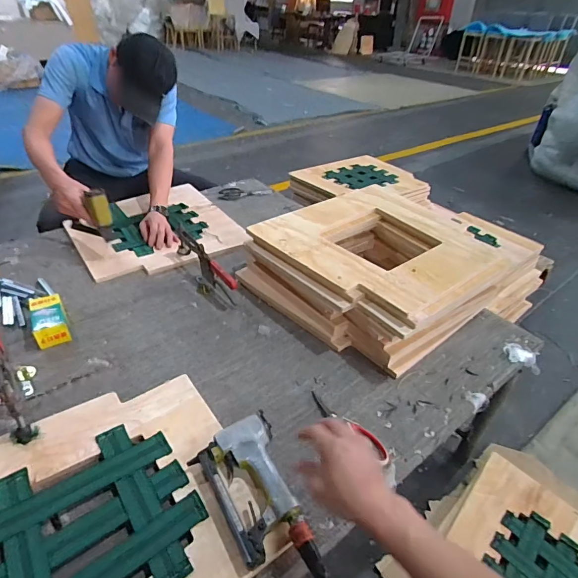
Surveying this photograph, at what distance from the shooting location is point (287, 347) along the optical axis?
87.8cm

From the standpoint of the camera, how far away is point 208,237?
122.8cm

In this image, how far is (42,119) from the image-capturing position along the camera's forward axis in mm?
1130

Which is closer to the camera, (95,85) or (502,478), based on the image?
(502,478)

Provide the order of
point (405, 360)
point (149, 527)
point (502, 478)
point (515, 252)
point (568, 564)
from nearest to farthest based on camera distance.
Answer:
point (149, 527), point (405, 360), point (568, 564), point (502, 478), point (515, 252)

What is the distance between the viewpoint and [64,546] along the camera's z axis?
0.544m

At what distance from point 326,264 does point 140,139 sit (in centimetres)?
98.6

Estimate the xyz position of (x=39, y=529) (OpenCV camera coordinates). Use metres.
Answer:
(-0.358, 0.346, 0.561)

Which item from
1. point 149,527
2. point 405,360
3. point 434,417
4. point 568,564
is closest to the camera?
point 149,527

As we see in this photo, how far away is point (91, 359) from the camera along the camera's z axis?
2.740 ft

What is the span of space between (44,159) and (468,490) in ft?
5.038

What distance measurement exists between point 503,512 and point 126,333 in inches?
42.69

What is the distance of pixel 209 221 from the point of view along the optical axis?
1289 millimetres

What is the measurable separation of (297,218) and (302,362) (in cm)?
39.0

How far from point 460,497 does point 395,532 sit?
33.13 inches

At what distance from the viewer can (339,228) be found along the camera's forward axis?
1.035 metres

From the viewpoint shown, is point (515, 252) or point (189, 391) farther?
point (515, 252)

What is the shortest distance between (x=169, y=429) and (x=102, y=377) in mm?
212

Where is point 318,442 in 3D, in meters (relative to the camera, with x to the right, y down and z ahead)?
(0.039, 0.201, 0.510)

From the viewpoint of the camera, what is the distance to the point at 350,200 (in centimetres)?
113.5

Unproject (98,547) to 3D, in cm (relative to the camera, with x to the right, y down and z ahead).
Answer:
(-26.7, 36.3, 54.6)

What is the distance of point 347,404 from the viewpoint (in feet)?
2.474

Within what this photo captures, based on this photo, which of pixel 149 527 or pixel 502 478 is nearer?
pixel 149 527
